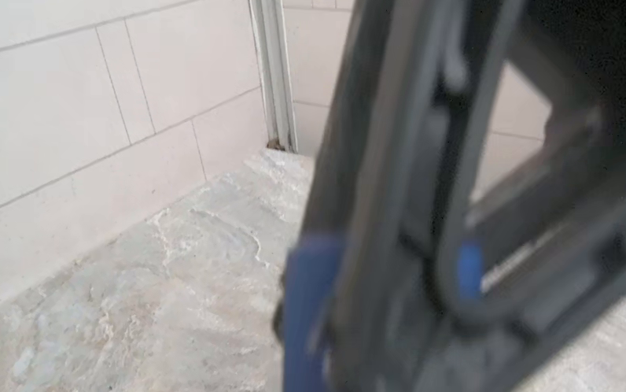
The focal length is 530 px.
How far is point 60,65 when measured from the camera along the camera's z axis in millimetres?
593

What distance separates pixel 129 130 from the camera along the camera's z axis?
66.4 cm

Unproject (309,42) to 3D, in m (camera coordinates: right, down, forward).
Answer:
(-0.001, -0.193, 0.794)

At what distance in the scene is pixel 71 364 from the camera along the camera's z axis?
448 millimetres

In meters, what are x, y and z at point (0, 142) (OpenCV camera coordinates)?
(-0.297, -0.041, 0.553)

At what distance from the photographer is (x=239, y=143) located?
812mm

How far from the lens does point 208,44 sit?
74.4 cm

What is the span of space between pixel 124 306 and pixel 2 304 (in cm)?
12.6

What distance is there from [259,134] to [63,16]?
31.4 cm

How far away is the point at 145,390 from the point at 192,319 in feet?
0.278

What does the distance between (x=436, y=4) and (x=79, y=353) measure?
18.96 inches

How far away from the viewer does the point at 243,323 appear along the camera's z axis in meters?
0.471

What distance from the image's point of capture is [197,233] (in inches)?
24.31

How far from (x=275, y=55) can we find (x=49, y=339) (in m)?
0.487

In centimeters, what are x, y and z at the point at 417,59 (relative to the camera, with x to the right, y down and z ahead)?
(1.0, -1.2, 5.3)

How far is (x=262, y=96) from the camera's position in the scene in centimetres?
83.5

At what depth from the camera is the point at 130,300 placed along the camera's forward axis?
20.48 inches
